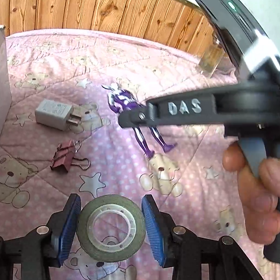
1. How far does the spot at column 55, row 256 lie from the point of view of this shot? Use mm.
54 millimetres
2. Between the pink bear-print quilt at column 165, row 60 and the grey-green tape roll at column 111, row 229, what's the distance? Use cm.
50.8 centimetres
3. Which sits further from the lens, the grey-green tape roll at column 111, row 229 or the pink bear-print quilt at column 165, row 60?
the pink bear-print quilt
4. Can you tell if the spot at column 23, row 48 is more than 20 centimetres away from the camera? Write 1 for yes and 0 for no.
1
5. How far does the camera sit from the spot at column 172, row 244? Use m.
0.070 metres
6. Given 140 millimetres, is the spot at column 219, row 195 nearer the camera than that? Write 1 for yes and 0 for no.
0
